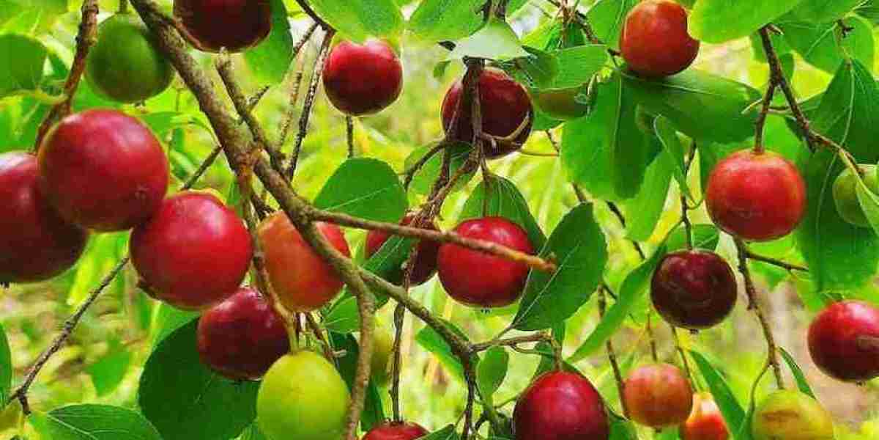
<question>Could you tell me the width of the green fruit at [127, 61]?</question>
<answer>Around 1.9 cm</answer>
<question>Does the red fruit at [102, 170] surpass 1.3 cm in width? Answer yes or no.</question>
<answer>Yes</answer>
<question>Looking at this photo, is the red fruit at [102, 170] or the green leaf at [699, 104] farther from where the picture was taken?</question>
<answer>The green leaf</answer>
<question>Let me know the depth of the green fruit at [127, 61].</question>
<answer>Around 33.2 cm</answer>
